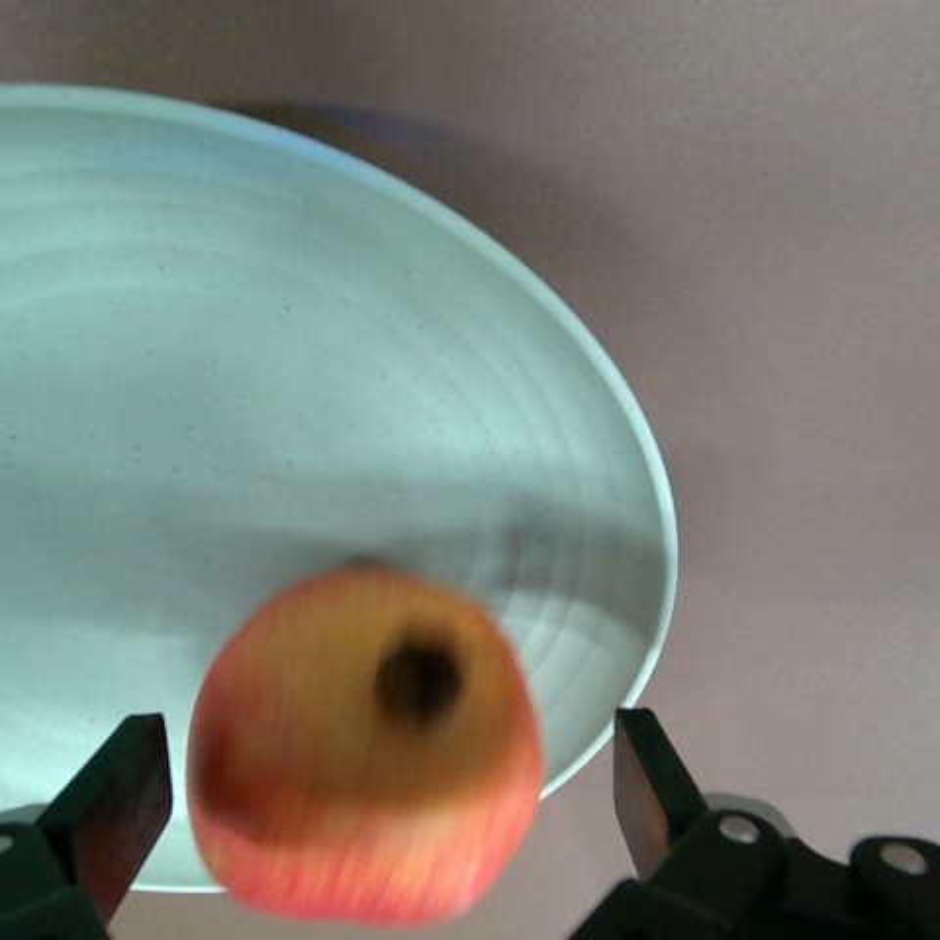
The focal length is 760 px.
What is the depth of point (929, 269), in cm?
15.6
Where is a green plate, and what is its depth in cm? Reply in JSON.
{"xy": [69, 429], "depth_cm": 15.9}
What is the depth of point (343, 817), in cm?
14.1
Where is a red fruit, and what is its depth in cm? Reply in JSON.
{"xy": [369, 745], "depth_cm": 14.6}
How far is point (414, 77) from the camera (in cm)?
13.1
